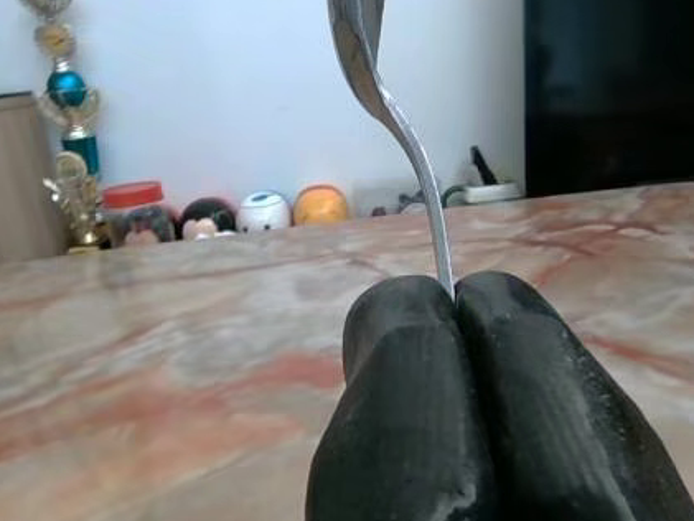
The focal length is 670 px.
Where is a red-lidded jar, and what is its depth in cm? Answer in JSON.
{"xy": [139, 220], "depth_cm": 107.2}
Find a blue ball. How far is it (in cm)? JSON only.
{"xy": [66, 88], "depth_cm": 114.5}
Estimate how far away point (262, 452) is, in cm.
29.8
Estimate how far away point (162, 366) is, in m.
0.399
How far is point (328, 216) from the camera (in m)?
1.182
